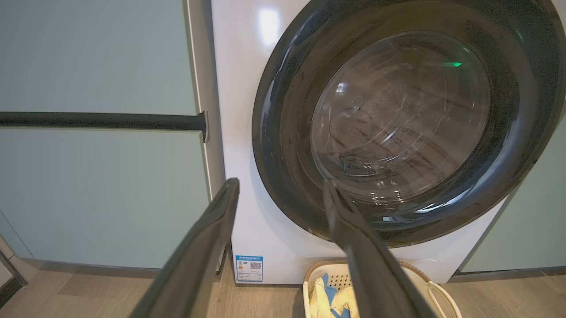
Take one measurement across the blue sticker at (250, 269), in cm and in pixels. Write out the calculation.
Real size ≈ 6.9 cm
Opposite edges: (235, 269), (262, 269)
Size in pixels = 262 − 235 = 27 px
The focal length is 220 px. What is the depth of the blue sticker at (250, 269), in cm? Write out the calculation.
Distance = focal length × real size ÷ size in pixels = 220 × 6.9 ÷ 27 = 56.2 cm
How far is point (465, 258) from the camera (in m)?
0.54
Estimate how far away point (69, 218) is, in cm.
46.8
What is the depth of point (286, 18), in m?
0.29
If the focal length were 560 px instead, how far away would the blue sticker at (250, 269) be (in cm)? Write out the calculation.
Distance = focal length × real size ÷ size in pixels = 560 × 6.9 ÷ 27 = 143.1 cm
